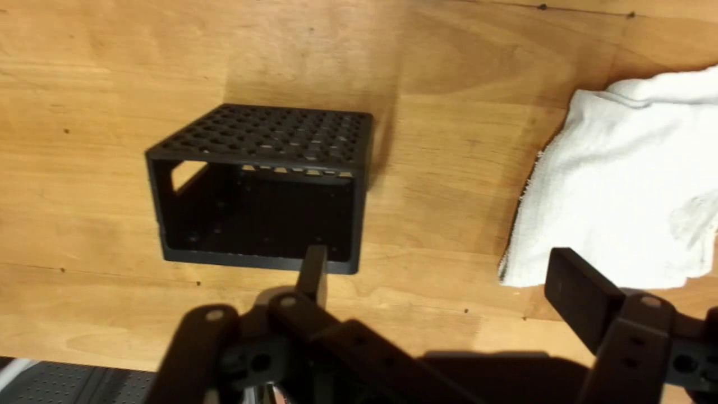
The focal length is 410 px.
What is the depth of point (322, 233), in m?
0.306
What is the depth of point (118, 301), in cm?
47.9
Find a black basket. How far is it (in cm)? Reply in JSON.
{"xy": [270, 201], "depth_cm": 35.5}
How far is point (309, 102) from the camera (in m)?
0.362
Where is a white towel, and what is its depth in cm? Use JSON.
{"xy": [619, 200], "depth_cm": 36.6}
